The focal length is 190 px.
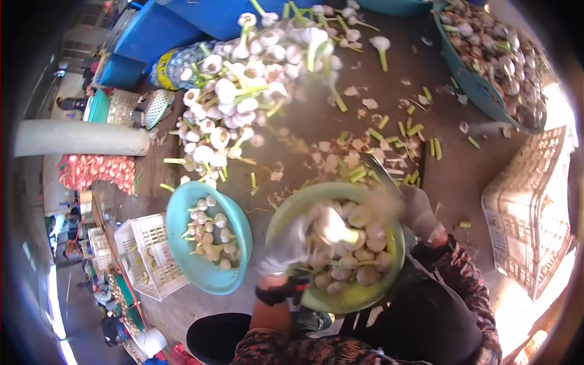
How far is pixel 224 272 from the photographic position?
0.657 meters

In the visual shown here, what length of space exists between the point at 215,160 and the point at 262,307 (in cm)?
50.2

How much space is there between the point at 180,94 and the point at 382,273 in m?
1.101

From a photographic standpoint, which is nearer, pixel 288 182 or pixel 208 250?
pixel 288 182

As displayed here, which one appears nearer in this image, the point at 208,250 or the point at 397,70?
the point at 397,70

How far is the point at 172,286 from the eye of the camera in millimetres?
578

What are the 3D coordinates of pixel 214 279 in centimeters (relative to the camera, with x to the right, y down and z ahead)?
(-31.9, 32.9, 61.8)

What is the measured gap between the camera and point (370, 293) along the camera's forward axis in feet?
1.387

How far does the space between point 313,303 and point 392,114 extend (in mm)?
600

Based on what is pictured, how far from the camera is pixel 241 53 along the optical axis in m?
0.429

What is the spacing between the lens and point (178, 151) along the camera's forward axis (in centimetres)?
73.7

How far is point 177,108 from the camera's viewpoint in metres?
0.696

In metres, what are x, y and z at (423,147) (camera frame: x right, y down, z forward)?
(0.360, -0.131, 0.436)

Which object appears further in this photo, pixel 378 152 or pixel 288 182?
pixel 288 182

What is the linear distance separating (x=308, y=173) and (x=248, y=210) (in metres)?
0.251

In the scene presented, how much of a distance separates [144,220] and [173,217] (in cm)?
13.4

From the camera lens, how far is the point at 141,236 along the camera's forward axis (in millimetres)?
529

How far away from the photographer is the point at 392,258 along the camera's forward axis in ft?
1.351

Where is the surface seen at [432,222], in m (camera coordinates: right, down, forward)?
(0.258, 0.055, 0.287)

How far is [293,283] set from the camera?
331 millimetres

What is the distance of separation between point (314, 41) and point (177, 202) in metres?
0.702
